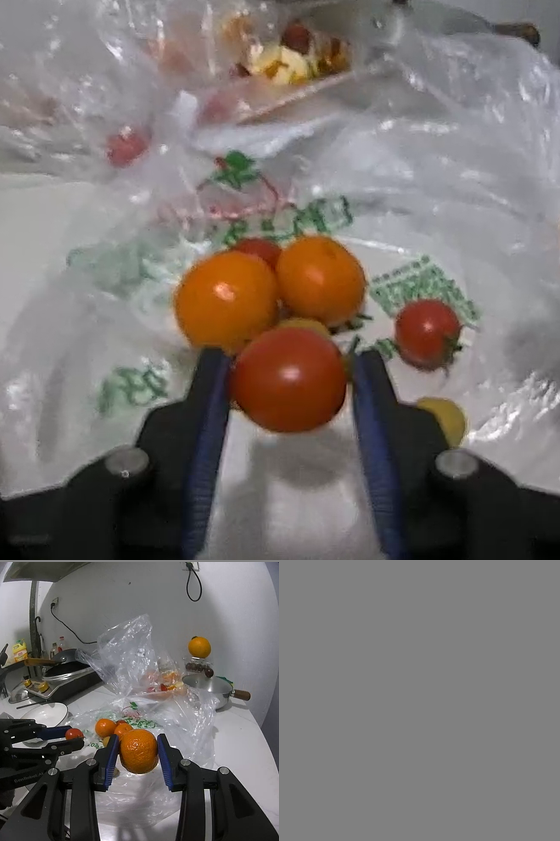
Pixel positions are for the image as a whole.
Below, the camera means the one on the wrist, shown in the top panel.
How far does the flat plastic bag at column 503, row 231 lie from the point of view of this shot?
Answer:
The camera sees the flat plastic bag at column 503, row 231 at a depth of 0.261 m.
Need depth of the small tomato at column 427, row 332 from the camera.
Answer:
The small tomato at column 427, row 332 appears at a camera distance of 0.200 m.
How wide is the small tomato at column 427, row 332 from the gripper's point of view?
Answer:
The physical width of the small tomato at column 427, row 332 comes out to 0.028 m.
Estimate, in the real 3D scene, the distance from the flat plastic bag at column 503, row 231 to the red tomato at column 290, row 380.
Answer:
Measured point to point, the flat plastic bag at column 503, row 231 and the red tomato at column 290, row 380 are 0.192 m apart.
